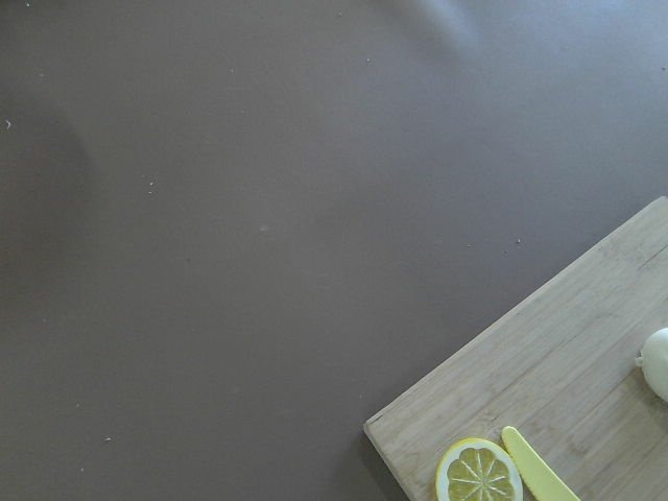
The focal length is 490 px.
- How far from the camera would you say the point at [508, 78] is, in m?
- 0.464 m
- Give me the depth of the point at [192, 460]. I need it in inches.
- 12.3 in
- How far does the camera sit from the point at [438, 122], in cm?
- 43.5 cm
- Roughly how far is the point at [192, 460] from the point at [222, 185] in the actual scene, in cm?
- 20.1 cm
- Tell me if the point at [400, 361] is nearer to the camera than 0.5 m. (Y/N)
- Y
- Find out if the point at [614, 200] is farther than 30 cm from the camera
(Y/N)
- Y
